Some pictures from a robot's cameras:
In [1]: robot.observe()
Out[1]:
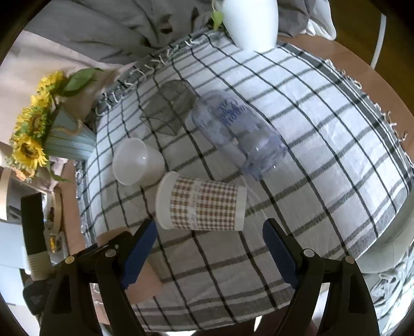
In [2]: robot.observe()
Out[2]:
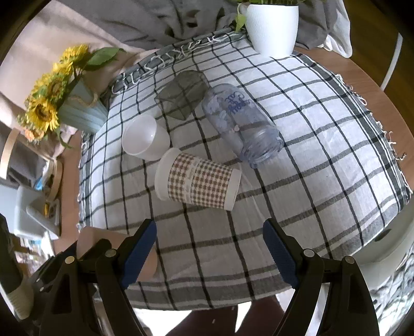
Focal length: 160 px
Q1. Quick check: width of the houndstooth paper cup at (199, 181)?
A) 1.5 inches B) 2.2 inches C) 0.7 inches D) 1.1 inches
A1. B

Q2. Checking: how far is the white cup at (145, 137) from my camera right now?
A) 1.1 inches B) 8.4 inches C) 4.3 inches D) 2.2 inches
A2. B

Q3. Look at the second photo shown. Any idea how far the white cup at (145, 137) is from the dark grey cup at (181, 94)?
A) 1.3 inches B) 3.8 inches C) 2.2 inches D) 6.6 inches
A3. B

